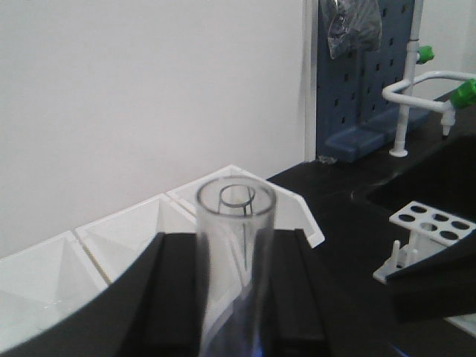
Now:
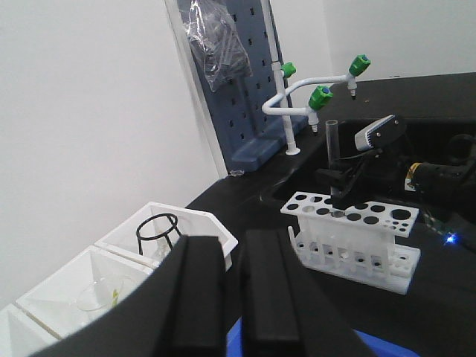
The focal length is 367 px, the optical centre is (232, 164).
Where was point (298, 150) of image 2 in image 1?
[405, 153]
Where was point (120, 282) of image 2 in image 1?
hidden
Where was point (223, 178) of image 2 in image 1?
[309, 162]
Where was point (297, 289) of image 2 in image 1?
on the gripper
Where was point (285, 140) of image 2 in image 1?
[394, 137]
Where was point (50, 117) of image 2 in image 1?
[153, 43]
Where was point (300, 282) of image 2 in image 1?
on the gripper
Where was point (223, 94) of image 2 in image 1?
[338, 66]
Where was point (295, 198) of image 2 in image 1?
[410, 208]
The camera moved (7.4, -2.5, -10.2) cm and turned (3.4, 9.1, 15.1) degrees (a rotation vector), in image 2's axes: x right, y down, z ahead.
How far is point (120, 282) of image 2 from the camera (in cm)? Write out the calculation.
Match in image 1: hidden, so can't triangulate
Depth by eye ≈ 64.9 cm
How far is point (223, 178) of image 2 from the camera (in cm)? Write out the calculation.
Match in image 1: (309, 162)
Lens distortion: small
With the camera's turn undone = (309, 162) rotated by (-3.4, -9.1, -15.1) degrees = (250, 171)
Disparity in x = 250 - 223 = 27 px
Pixels from centre = 250 - 232 = 18 px
Depth = (focal length * move right - pixels from centre * move ahead) / disparity = (367 * 7.4 - 18 * (-10.2)) / 27 = (2715.8 - (-183.6)) / 27 = 2899.4 / 27 = 107.4 cm
